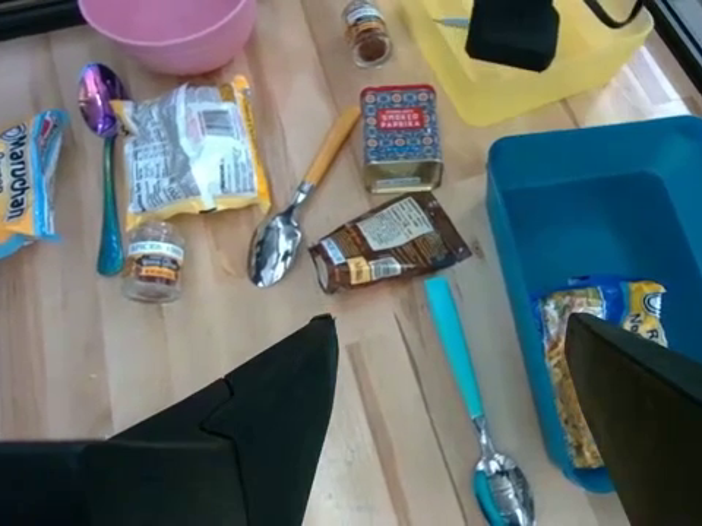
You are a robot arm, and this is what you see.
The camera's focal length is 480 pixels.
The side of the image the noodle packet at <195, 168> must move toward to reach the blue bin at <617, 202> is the right.
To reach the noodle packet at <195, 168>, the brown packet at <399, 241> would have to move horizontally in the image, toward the left.
